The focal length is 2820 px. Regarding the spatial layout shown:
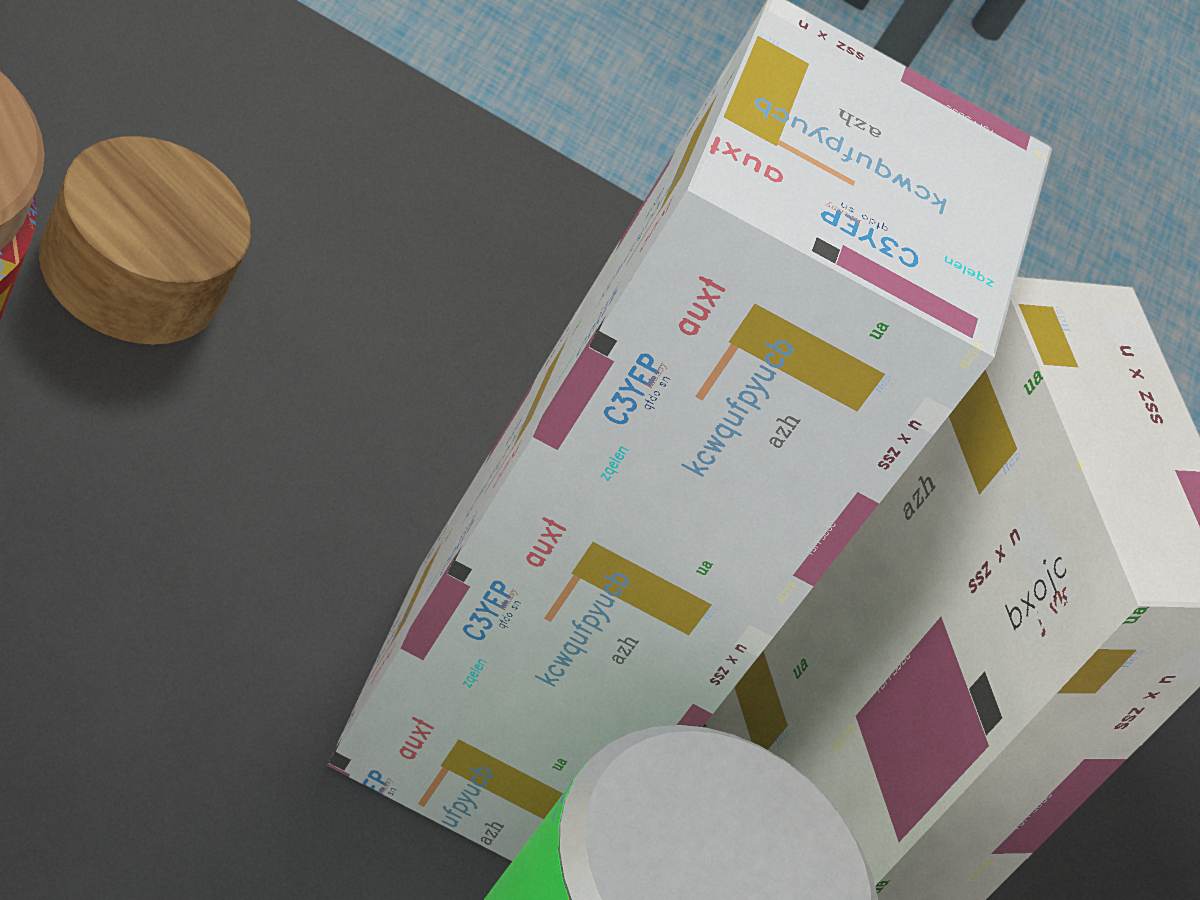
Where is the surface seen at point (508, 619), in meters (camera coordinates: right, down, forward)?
(-0.021, 0.039, 0.644)

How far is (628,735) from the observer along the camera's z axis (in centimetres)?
60.3

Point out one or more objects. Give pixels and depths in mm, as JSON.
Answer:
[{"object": "box", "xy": [703, 426], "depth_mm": 588}]

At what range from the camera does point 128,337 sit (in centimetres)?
75.6

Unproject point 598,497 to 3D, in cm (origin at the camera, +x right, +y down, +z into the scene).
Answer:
(0.0, 1.0, 61.0)

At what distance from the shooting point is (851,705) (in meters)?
0.692

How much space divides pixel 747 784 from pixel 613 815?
35 mm

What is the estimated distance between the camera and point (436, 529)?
76.1 centimetres

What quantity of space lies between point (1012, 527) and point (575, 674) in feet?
0.346

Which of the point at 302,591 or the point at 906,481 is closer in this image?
the point at 906,481

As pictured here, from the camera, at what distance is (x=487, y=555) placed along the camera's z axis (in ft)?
2.073

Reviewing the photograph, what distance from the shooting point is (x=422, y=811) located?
70.0cm

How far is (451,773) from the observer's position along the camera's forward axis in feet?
2.253

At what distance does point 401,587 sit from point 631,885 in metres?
0.187

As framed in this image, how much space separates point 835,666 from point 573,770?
7.4cm

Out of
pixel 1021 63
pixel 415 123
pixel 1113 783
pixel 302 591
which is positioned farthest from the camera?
pixel 1021 63

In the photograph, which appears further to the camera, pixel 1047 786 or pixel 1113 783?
pixel 1113 783

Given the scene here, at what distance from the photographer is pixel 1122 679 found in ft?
2.039
